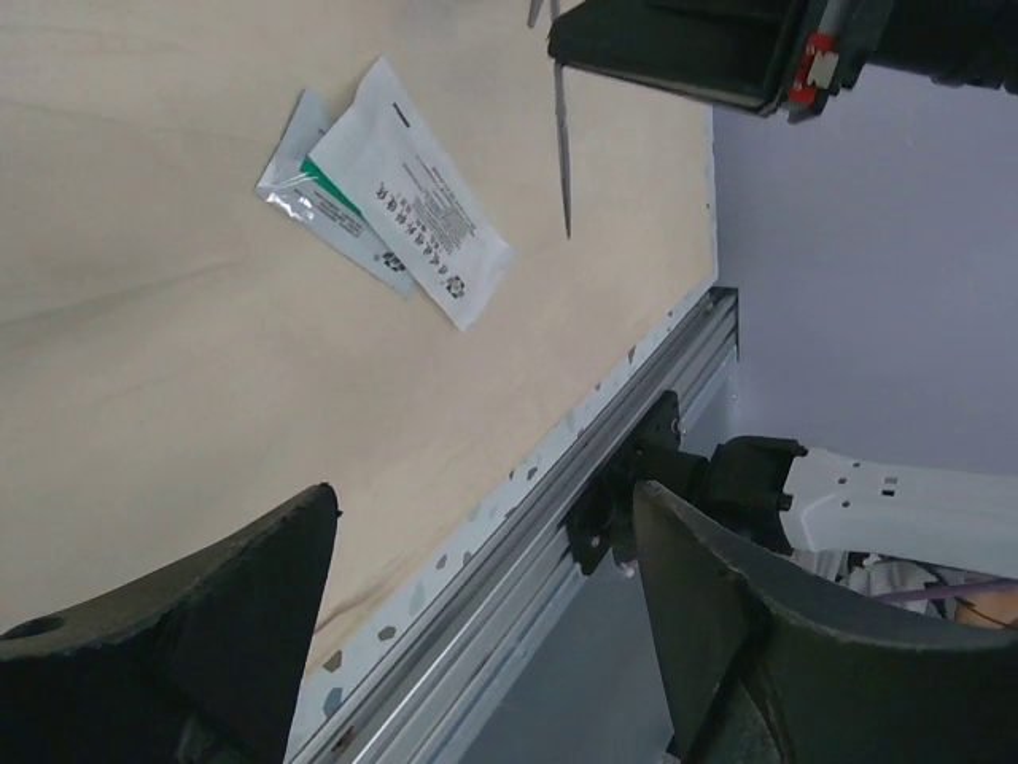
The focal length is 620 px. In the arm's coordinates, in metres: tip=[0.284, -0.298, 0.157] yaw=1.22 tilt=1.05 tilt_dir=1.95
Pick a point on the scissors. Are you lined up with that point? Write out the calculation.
Scissors: pixel (563, 147)
Spot straight below the gripper: (192, 398)
Gap right in the image ≈ 0.251 m
Gap up in the image ≈ 0.118 m
Image right, in the arm's axes = (cos(yaw), sin(yaw)) = (cos(1.22), sin(1.22)) = (0.344, 0.939)
Image up, in the arm's axes = (-sin(yaw), cos(yaw)) = (-0.939, 0.344)
Move = gap right × image right + gap up × image up = 0.251 × (0.344, 0.939) + 0.118 × (-0.939, 0.344) = (-0.024, 0.276) m
Goal = tip + move = (0.284, -0.298) + (-0.024, 0.276) = (0.260, -0.022) m
Distance to move = √((-0.024)² + 0.276²) = 0.277 m
Lined up (within 0.02 m)? 0.277 ≥ 0.02, so no
